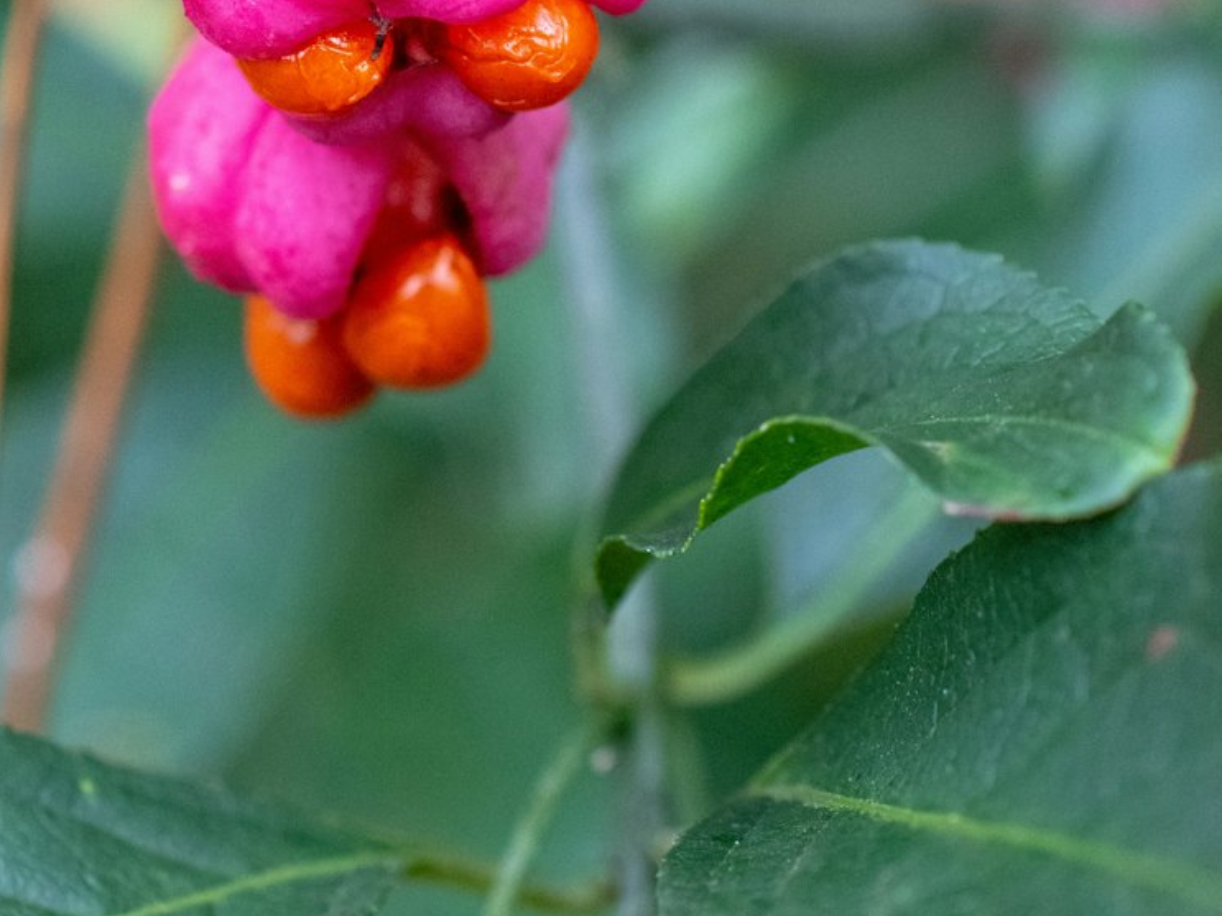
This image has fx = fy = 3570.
Input: distance camera the green leaf at column 910, row 398
Tell me briefly.
Output: Looks like 11.0cm.
Input: Distance of the hanging fruit cluster at column 392, row 64 relative to the green leaf at column 910, row 398? Tell me briefly.
Output: About 1.9cm.
